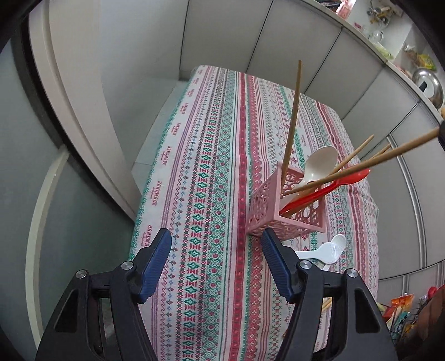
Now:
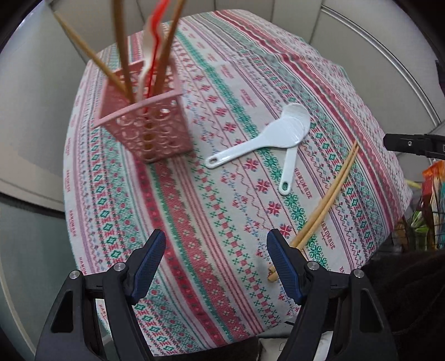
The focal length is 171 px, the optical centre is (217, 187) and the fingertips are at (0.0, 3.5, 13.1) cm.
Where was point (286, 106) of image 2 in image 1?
[336, 235]
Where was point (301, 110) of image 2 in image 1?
[342, 240]
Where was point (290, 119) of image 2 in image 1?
[335, 245]
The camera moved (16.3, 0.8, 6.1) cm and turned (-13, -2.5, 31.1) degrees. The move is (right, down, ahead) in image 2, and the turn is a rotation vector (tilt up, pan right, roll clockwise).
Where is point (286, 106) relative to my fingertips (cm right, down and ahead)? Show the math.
Match in image 1: (336, 235)
Lens distortion: too large to triangulate
Depth ≈ 21.5 cm
Right of the camera ≈ 10.1 cm
Down from the camera ≈ -11.9 cm
Offset = (right, down, depth) − fingertips = (10.1, -11.9, 21.5) − (0.0, 3.5, 13.1) = (10.1, -15.4, 8.4) cm
Is that point where the fingertips would close? no
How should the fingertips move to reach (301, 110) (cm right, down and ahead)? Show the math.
Match in image 1: (342, 240)
Lens distortion: too large to triangulate
Depth ≈ 20.8 cm
Right of the camera ≈ 12.1 cm
Down from the camera ≈ -11.3 cm
Offset = (right, down, depth) − fingertips = (12.1, -11.3, 20.8) − (0.0, 3.5, 13.1) = (12.1, -14.8, 7.7) cm
Is that point where the fingertips would close? no
